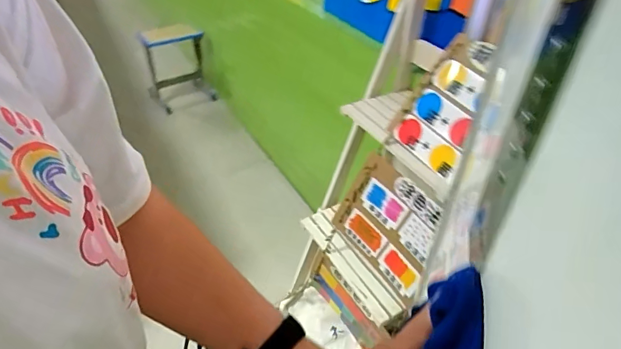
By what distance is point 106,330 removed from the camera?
19.3 centimetres

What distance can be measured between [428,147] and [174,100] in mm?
2232

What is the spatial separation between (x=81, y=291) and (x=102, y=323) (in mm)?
21

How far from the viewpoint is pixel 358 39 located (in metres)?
1.26

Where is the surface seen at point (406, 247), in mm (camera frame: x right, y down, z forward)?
(197, 149, 847)

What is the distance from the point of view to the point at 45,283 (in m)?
0.17

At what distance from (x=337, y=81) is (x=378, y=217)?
755 mm

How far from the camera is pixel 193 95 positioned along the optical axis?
8.774ft

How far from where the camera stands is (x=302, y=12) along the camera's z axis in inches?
58.30

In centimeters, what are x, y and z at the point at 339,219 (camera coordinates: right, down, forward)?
(6.8, 10.5, 96.1)

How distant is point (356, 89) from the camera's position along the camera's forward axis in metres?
1.36

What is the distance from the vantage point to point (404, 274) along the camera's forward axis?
869 millimetres

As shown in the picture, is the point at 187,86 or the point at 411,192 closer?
the point at 411,192

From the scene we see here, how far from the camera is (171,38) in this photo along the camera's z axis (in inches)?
93.29

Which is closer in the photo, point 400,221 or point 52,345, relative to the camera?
point 52,345

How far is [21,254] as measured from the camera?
16.2 cm

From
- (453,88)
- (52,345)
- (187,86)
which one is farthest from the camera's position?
(187,86)

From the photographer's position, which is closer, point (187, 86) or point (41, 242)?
point (41, 242)

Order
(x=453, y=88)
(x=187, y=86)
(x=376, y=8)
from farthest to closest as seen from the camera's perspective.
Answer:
(x=187, y=86) → (x=376, y=8) → (x=453, y=88)

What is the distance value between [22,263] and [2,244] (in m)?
0.01

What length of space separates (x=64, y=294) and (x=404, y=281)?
2.572ft

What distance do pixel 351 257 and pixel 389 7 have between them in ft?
2.09

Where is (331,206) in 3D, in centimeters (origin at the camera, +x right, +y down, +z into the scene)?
(5.8, 9.0, 114.8)
